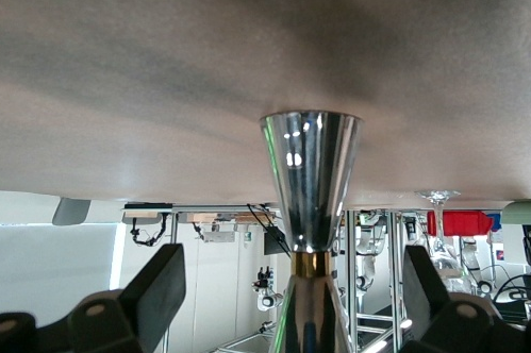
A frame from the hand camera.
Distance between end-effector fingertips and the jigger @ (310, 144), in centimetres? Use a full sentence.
The distance separating the jigger @ (310, 144) from the fingertips is 5.7 cm.
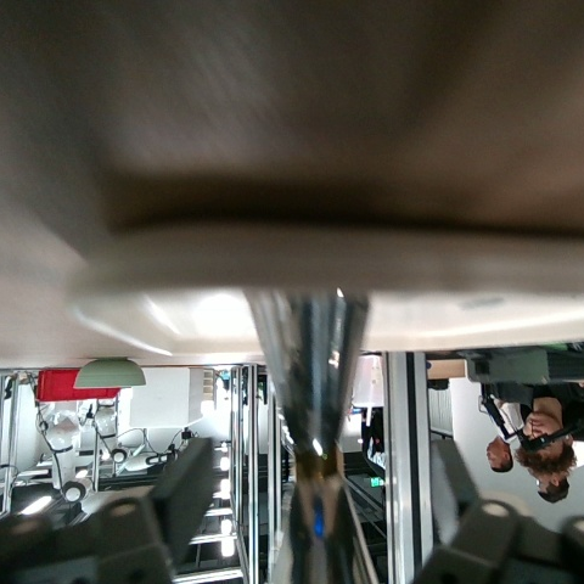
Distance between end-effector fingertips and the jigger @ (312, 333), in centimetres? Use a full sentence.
The distance separating the jigger @ (312, 333) from the fingertips is 7.5 cm.
